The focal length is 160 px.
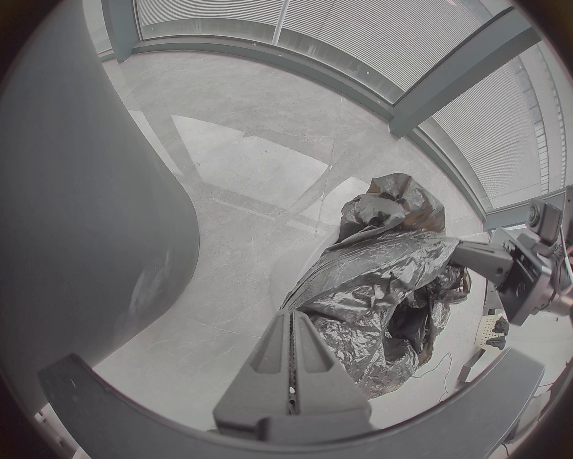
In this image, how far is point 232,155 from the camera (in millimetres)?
376

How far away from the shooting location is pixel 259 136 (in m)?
0.403

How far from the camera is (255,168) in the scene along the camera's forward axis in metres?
0.385

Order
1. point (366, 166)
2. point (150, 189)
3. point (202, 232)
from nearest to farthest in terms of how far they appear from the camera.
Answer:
point (150, 189) → point (202, 232) → point (366, 166)

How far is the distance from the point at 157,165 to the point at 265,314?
0.346 m

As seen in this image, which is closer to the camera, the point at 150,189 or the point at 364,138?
the point at 150,189

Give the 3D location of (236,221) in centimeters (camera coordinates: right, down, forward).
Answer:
(-11.3, -1.7, 35.4)

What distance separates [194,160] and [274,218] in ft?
0.831

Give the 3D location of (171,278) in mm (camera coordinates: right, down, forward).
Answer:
(-150, 64, 176)

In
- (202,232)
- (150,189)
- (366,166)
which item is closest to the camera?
(150,189)

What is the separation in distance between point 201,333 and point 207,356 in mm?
64

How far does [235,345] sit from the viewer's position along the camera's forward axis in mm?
308

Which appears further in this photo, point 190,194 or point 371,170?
point 371,170

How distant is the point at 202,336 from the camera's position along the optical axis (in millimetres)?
293

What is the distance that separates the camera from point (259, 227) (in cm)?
36.5

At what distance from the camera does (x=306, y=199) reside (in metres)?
0.407

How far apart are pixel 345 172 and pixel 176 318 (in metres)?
0.597

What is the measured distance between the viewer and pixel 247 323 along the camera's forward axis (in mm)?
323

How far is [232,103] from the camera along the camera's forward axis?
0.400m

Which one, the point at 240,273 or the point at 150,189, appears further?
the point at 240,273

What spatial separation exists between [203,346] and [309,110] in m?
0.754

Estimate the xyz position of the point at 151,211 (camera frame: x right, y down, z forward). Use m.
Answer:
(-0.134, -0.018, 0.128)

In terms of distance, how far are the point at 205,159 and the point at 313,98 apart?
45.4cm
